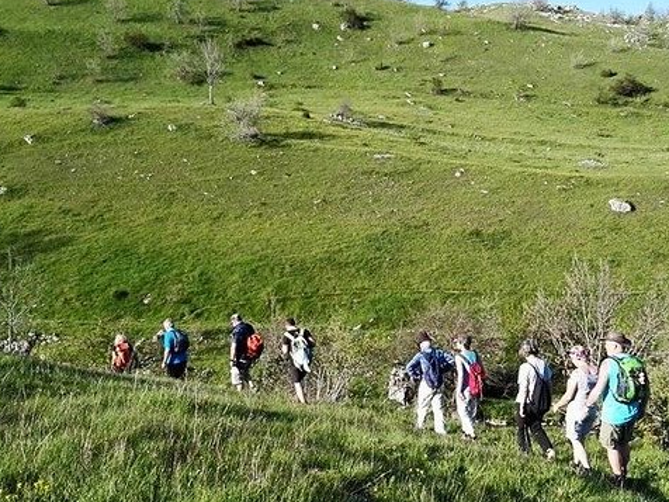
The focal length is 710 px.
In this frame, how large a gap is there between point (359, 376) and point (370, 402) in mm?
7537

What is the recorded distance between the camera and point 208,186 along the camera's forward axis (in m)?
57.1

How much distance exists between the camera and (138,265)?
46.0 m

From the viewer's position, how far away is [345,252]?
155ft

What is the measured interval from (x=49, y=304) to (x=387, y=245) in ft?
69.2

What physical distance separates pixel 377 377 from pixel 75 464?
30150mm

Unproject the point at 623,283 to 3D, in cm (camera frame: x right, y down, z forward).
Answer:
(1725, 193, 4171)

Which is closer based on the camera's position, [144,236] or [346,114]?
[144,236]

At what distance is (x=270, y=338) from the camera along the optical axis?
120ft

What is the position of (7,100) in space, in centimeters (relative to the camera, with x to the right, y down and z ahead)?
(-3535, -1633, 8000)

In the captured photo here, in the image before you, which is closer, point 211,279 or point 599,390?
point 599,390

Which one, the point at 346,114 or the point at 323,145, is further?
the point at 346,114

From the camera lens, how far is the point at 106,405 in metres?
8.56

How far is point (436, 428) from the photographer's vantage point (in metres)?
16.3

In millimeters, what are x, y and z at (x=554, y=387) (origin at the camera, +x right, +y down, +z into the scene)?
(11079, 6871, 35410)

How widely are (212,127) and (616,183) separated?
120 feet

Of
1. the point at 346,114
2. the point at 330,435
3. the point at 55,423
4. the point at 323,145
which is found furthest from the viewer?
the point at 346,114

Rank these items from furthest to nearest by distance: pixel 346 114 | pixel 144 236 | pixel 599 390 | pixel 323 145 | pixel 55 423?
1. pixel 346 114
2. pixel 323 145
3. pixel 144 236
4. pixel 599 390
5. pixel 55 423

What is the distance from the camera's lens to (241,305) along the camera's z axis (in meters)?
42.4

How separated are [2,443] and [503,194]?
52288mm

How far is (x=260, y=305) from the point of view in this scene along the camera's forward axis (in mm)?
42457

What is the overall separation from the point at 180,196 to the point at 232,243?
9.01 metres

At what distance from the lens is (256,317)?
41593mm
